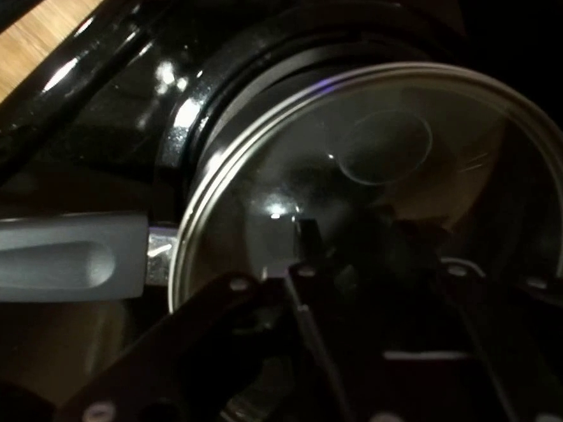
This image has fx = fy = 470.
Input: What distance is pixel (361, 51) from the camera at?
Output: about 25.7 cm
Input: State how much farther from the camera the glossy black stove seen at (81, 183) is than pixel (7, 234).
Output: about 9.9 cm
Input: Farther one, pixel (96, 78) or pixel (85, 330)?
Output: pixel (85, 330)
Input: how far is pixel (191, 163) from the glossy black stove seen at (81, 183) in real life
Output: about 6.2 cm
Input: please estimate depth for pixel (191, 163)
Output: about 27.2 cm
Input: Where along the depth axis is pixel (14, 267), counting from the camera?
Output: about 17.0 cm
